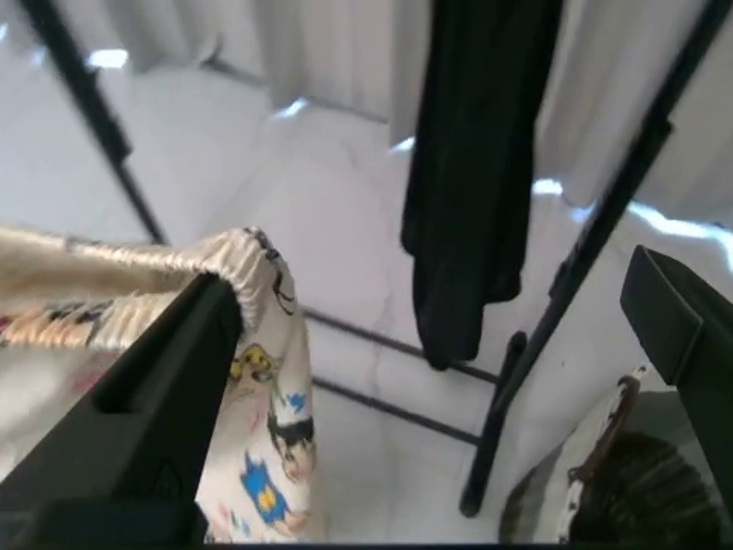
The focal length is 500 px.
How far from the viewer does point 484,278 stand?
0.54 meters

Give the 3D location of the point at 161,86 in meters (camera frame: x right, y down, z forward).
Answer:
(-0.674, -0.623, 1.676)

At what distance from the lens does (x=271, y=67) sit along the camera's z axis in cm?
148.6

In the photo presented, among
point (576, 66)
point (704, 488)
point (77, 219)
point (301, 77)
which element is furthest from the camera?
point (301, 77)

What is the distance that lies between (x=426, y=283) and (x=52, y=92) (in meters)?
1.59

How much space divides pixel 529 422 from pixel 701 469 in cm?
31.7

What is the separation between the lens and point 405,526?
914 millimetres

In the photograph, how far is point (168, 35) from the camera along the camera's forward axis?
1.67m

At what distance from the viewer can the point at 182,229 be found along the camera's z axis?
1.33 meters

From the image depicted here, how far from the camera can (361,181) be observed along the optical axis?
4.682 feet

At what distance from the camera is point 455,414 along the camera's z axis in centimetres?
102.6

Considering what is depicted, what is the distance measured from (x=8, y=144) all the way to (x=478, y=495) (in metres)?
1.61

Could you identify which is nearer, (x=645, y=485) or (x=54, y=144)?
(x=645, y=485)

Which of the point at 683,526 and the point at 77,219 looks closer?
the point at 683,526

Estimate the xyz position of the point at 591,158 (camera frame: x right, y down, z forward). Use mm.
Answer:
(600, -311, 1269)

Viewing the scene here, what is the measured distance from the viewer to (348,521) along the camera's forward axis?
0.92 metres

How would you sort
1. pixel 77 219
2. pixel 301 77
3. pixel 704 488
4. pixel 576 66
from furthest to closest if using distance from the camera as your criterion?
pixel 301 77
pixel 77 219
pixel 576 66
pixel 704 488

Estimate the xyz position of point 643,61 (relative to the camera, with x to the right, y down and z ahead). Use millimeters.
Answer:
(613, -472, 1041)

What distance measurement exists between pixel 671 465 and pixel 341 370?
660mm

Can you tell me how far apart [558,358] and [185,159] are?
3.815 feet

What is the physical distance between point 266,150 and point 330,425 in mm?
861

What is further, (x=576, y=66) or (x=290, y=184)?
(x=290, y=184)

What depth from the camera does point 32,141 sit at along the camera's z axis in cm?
152.5
